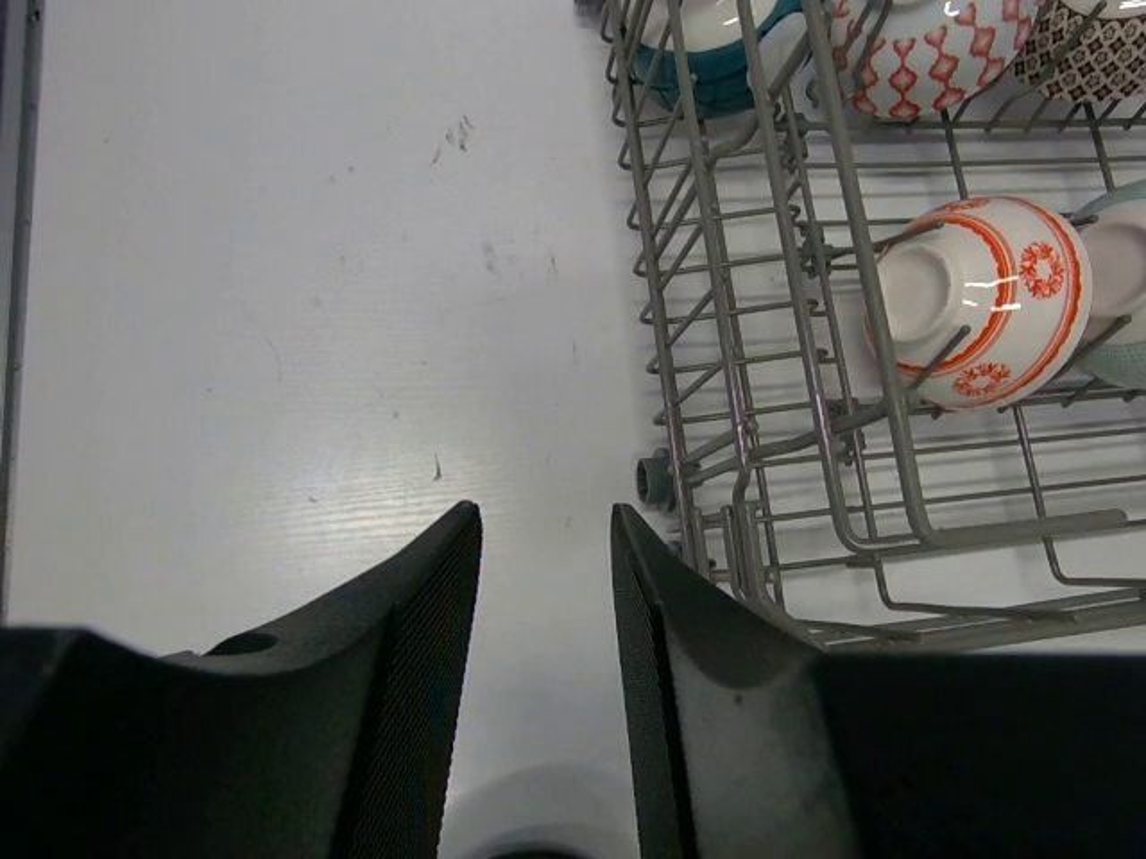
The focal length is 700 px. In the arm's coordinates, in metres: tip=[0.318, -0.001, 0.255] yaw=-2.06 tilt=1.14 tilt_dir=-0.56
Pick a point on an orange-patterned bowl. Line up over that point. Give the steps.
Orange-patterned bowl: pixel (1000, 269)
Going straight down, the gripper lands at: (500, 577)
Error right in the picture: about 0.224 m
Error up in the picture: about 0.137 m
Picture right, in the arm's axes = (cos(yaw), sin(yaw)) = (cos(-2.06), sin(-2.06)) = (-0.470, -0.883)
Picture up, in the arm's axes = (-sin(yaw), cos(yaw)) = (0.883, -0.470)
Move = error right * picture right + error up * picture up = 0.224 * (-0.470, -0.883) + 0.137 * (0.883, -0.470) = (0.016, -0.262) m
New position = tip + move = (0.318, -0.001) + (0.016, -0.262) = (0.334, -0.263) m
Distance to move = sqrt(0.016^2 + (-0.262)^2) = 0.262 m
Lined up before moving (within 0.02 m)? 0.262 >= 0.02, so no
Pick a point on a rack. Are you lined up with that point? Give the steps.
Rack: pixel (774, 380)
Going straight down, the gripper lands at: (500, 577)
Error right in the picture: about 0.157 m
Error up in the picture: about 0.115 m
Picture right, in the arm's axes = (cos(yaw), sin(yaw)) = (cos(-2.06), sin(-2.06)) = (-0.470, -0.883)
Picture up, in the arm's axes = (-sin(yaw), cos(yaw)) = (0.883, -0.470)
Move = error right * picture right + error up * picture up = 0.157 * (-0.470, -0.883) + 0.115 * (0.883, -0.470) = (0.028, -0.193) m
New position = tip + move = (0.318, -0.001) + (0.028, -0.193) = (0.346, -0.194) m
Distance to move = sqrt(0.028^2 + (-0.193)^2) = 0.195 m
Lined up (within 0.02 m)? 0.195 >= 0.02, so no
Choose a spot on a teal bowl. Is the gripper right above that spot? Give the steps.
Teal bowl: pixel (718, 63)
Going straight down, the gripper lands at: (500, 577)
Error right in the picture: about 0.099 m
Error up in the picture: about 0.256 m
Picture right, in the arm's axes = (cos(yaw), sin(yaw)) = (cos(-2.06), sin(-2.06)) = (-0.470, -0.883)
Picture up, in the arm's axes = (-sin(yaw), cos(yaw)) = (0.883, -0.470)
Move = error right * picture right + error up * picture up = 0.099 * (-0.470, -0.883) + 0.256 * (0.883, -0.470) = (0.180, -0.208) m
New position = tip + move = (0.318, -0.001) + (0.180, -0.208) = (0.498, -0.209) m
Distance to move = sqrt(0.180^2 + (-0.208)^2) = 0.275 m
Lined up (within 0.02 m)? 0.275 >= 0.02, so no
